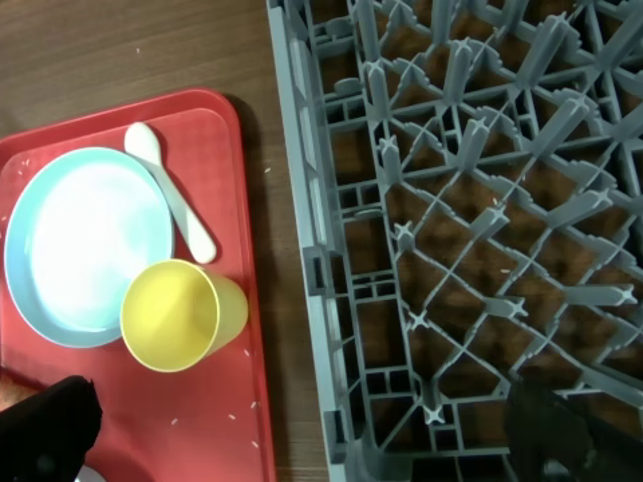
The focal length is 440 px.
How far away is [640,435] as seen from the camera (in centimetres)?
29.6

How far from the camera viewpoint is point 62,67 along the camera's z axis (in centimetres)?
43.8

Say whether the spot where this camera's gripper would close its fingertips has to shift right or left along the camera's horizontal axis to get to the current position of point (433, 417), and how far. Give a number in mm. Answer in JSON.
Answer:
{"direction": "right", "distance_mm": 83}

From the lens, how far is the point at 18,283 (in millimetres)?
401

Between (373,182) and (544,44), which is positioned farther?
(373,182)

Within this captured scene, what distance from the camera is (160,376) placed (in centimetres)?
37.5

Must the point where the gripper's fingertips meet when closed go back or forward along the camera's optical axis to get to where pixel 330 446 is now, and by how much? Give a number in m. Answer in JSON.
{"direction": "forward", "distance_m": 0.156}

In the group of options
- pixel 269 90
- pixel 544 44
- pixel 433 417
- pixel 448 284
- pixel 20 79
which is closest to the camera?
pixel 544 44

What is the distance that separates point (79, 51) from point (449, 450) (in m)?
0.50

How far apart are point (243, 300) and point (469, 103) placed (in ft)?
0.77

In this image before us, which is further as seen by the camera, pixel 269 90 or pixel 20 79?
pixel 20 79

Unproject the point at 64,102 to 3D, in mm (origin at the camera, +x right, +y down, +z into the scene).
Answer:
(-266, -144, 433)

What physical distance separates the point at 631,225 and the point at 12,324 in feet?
1.77

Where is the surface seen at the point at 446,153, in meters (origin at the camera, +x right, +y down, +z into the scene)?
(0.094, -0.066, 0.331)

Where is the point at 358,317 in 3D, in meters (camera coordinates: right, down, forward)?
(0.028, 0.060, 0.339)

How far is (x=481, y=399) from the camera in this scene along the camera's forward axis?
0.31m

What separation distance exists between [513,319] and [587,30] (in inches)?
8.49

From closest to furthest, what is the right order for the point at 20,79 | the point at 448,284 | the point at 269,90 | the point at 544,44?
the point at 544,44 → the point at 448,284 → the point at 269,90 → the point at 20,79

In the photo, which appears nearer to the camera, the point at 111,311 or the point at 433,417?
the point at 433,417

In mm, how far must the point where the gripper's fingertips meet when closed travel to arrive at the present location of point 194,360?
210

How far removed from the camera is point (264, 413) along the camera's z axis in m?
0.34

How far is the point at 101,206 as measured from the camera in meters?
0.40

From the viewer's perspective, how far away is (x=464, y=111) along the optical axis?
13.30 inches

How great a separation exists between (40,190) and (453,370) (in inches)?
16.00

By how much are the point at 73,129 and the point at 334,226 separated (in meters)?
0.29

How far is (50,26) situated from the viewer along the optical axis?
44.8cm

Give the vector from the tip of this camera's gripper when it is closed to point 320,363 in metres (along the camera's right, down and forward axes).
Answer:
(0.005, 0.036, 0.158)
